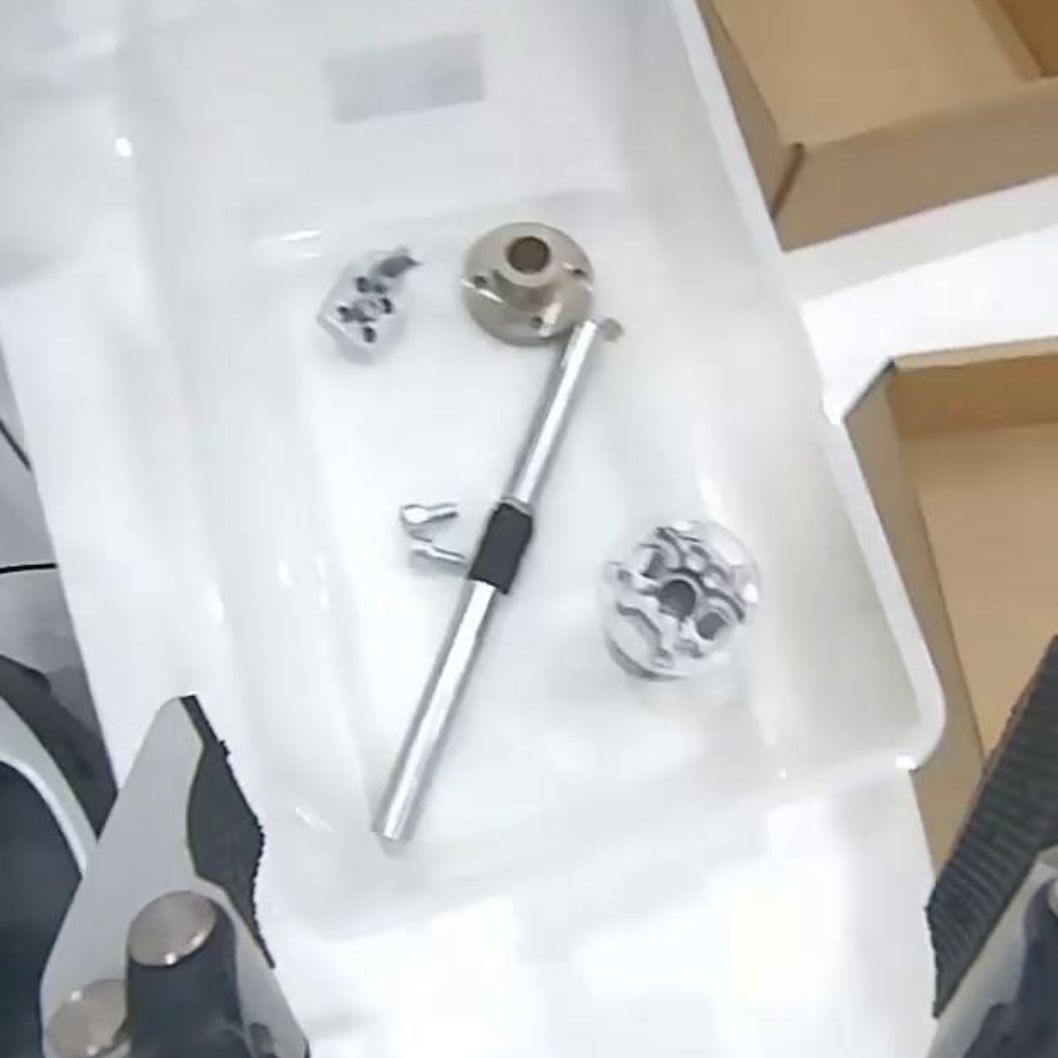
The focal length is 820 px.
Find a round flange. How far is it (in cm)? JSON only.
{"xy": [529, 279], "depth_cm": 33.8}
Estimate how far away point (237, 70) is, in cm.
27.8
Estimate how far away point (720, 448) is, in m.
0.35
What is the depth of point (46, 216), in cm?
32.6
